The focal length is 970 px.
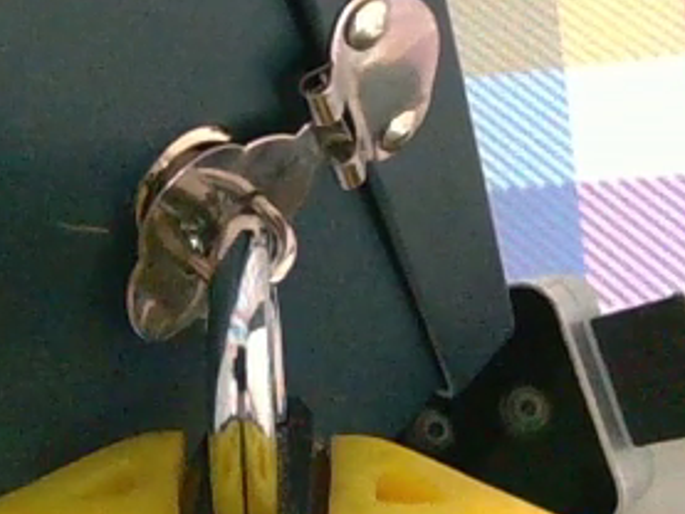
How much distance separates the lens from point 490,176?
723 millimetres

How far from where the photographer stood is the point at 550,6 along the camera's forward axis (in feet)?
2.432

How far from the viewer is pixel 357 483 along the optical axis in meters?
0.084

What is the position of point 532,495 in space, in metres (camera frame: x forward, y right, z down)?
(0.176, 0.032, 0.040)

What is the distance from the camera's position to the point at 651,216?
2.273 feet

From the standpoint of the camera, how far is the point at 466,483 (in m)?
0.085

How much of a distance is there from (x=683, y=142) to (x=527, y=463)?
22.57 inches

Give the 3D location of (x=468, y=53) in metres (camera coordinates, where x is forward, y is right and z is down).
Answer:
(0.748, 0.097, -0.158)

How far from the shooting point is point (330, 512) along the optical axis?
8.1cm

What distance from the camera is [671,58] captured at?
2.338ft

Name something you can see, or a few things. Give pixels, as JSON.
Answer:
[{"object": "silver hasp ring", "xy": [196, 208]}, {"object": "silvery shackle", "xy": [246, 329]}]

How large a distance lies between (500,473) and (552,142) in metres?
0.566

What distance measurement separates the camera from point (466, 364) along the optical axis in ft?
0.589
